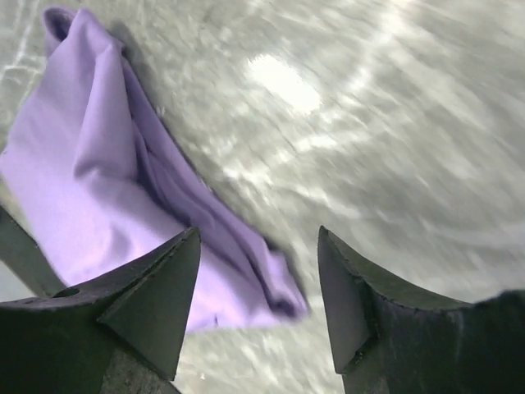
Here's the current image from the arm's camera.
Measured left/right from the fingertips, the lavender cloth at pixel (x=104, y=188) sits 9.3 centimeters to the left.
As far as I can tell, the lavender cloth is 19.0 centimeters from the camera.
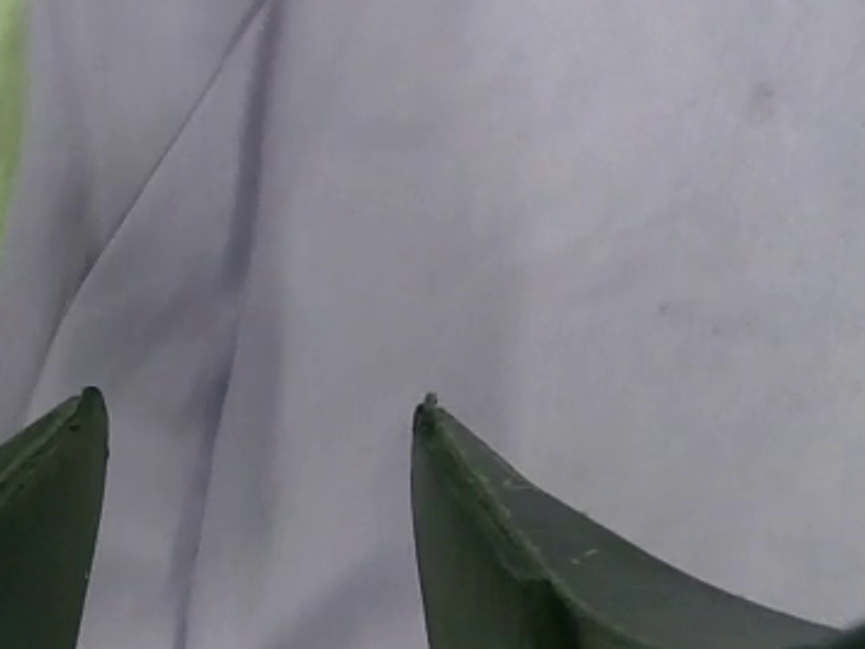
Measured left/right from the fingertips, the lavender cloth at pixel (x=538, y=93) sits 6.4 centimeters to the right.
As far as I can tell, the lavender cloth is 23.4 centimeters from the camera.
